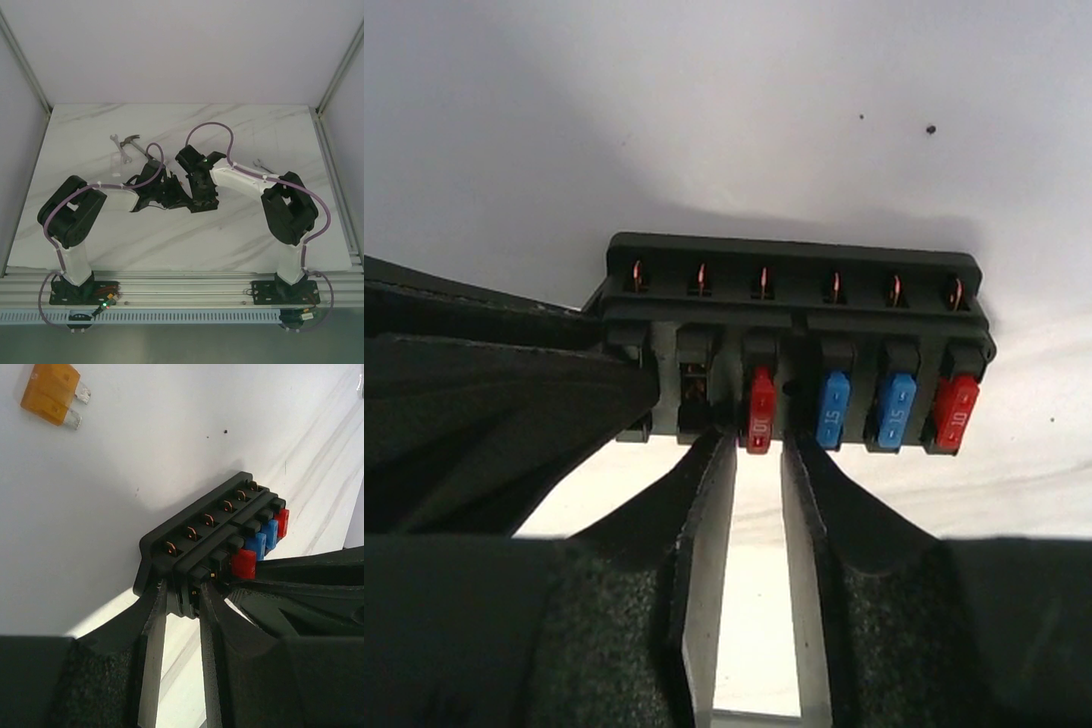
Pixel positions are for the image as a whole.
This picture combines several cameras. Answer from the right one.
Query: Out of the seated red fuse at (760, 407) and the surface at (489, 384), which is closer in?
Result: The surface at (489, 384).
Query: How far away from the viewer does the fuse box at (795, 342) sit?
Result: 13.7 cm.
Query: How do the surface at (774, 404) and the surface at (752, 577) compare, which is closer to the camera?
Result: The surface at (774, 404).
Query: Next, the distance between the fuse box at (795, 342) and the seated red fuse at (760, 407).
Result: 1.7 cm.
Query: What's the distance from my viewpoint to the surface at (406, 487)?
Result: 10.1 cm.
